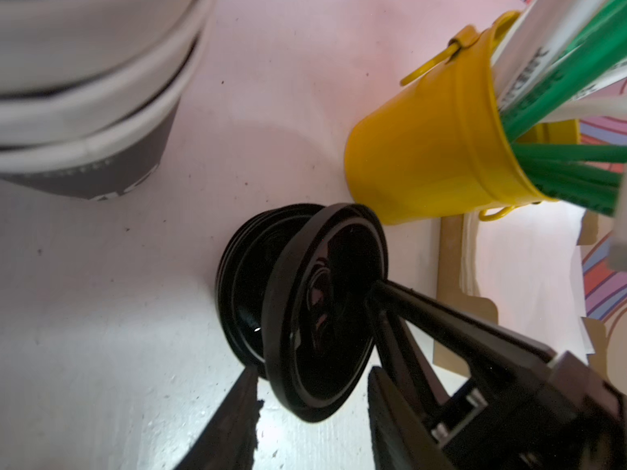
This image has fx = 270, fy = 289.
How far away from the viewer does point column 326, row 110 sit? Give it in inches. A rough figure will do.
9 inches

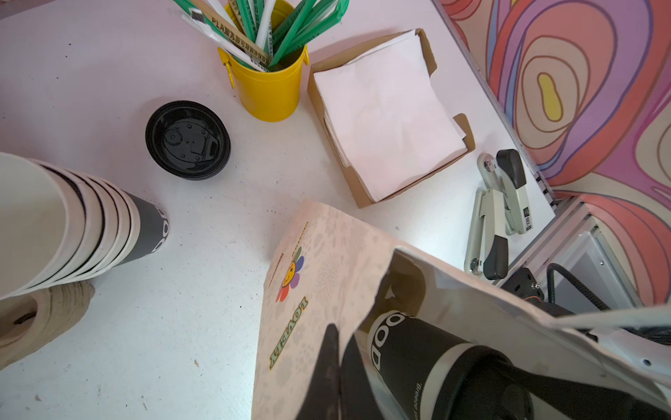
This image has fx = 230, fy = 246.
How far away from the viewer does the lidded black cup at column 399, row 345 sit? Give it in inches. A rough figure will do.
9 inches

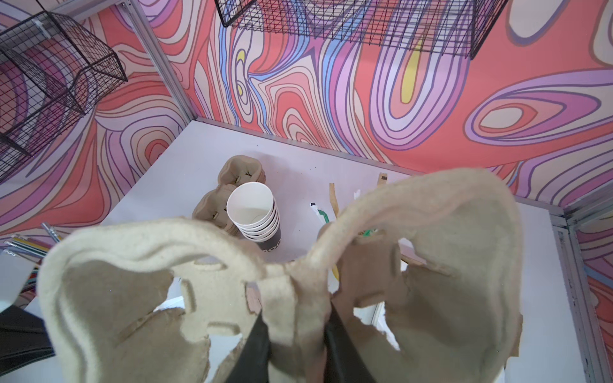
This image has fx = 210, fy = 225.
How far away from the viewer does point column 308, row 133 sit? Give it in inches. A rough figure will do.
28 inches

